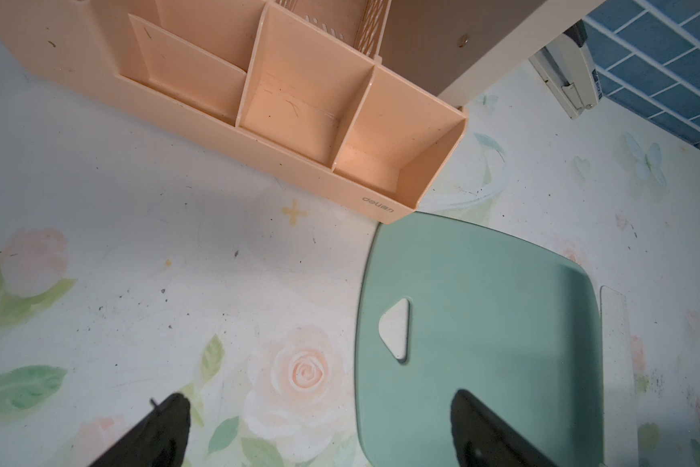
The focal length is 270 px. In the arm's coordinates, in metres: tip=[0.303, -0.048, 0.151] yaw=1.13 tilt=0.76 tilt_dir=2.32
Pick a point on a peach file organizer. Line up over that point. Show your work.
Peach file organizer: at (245, 39)
Spot straight below the gripper: (264, 338)
Offset right in the picture: about -0.032 m
Offset up in the picture: about 0.206 m
Picture right, in the arm's axes = (cos(yaw), sin(yaw)) = (cos(1.13), sin(1.13)) = (0.427, 0.904)
Picture up, in the arm's axes = (-sin(yaw), cos(yaw)) = (-0.904, 0.427)
Move = offset right * picture right + offset up * picture up = -0.032 * (0.427, 0.904) + 0.206 * (-0.904, 0.427) = (-0.200, 0.059) m
New position = tip + move = (0.303, -0.048) + (-0.200, 0.059) = (0.103, 0.011) m
Distance to move = sqrt((-0.200)^2 + 0.059^2) = 0.209 m
Lined up already (within 0.02 m)? 0.209 >= 0.02, so no
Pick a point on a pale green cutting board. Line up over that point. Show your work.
Pale green cutting board: at (506, 326)
Spot straight below the gripper: (264, 338)
Offset right in the picture: about 0.273 m
Offset up in the picture: about 0.000 m
Picture right, in the arm's axes = (cos(yaw), sin(yaw)) = (cos(1.13), sin(1.13)) = (0.427, 0.904)
Picture up, in the arm's axes = (-sin(yaw), cos(yaw)) = (-0.904, 0.427)
Move = offset right * picture right + offset up * picture up = 0.273 * (0.427, 0.904) + 0.000 * (-0.904, 0.427) = (0.117, 0.247) m
New position = tip + move = (0.303, -0.048) + (0.117, 0.247) = (0.420, 0.199) m
Distance to move = sqrt(0.117^2 + 0.247^2) = 0.273 m
Lined up already (within 0.02 m)? 0.273 >= 0.02, so no
